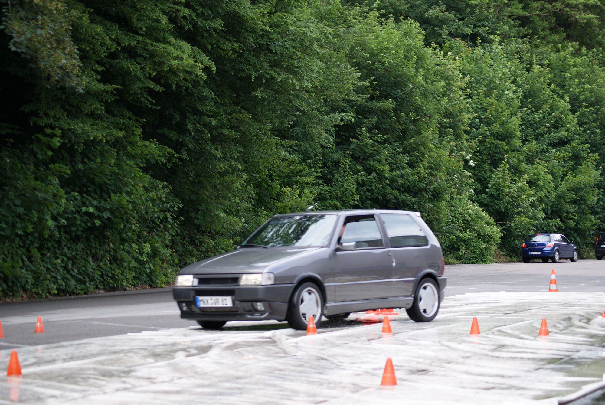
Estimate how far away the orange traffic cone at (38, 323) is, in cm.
1923.4
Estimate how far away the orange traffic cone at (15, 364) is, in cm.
1265.6
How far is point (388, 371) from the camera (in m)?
12.008
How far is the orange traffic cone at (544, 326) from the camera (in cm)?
1859.4
